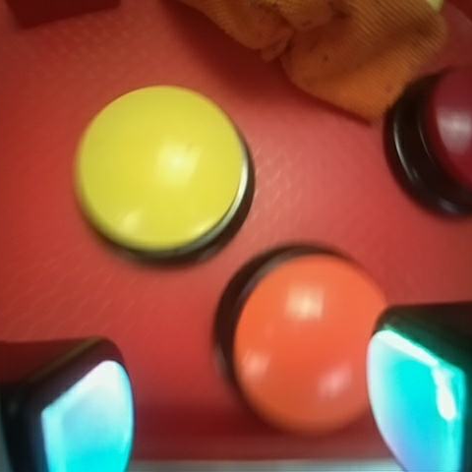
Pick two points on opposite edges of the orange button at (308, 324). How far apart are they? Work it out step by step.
Real size ≈ 7.4 cm
Opposite edges: (290, 429), (321, 255)
Size in the image = √((321 − 290)² + (429 − 255)²) = 177 px
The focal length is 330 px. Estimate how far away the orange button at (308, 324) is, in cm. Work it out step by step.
Depth = focal length × real size / size in the image = 330 × 7.4 / 177 = 13.8 cm
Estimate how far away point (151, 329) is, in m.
0.157
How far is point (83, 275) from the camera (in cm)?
15.7
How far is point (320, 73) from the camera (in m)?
0.156
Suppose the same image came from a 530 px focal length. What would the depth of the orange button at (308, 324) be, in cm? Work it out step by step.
Depth = focal length × real size / size in the image = 530 × 7.4 / 177 = 22.2 cm
